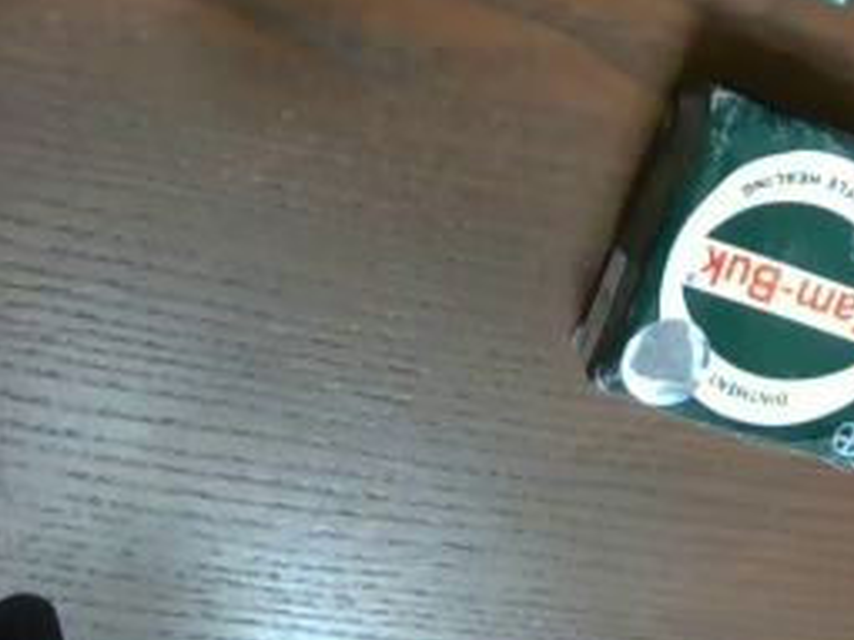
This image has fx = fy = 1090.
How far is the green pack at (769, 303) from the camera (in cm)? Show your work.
Real size ~ 6.1 cm
Opposite edges: (721, 427), (836, 134)
Apparent size = sqrt((836 - 721)**2 + (427 - 134)**2) = 315 px
Distance from the camera = focal length * real size / apparent size = 1090 * 6.1 / 315 = 21.1 cm
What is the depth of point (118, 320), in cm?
20.7
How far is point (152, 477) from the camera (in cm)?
21.6
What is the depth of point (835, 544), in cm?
25.7
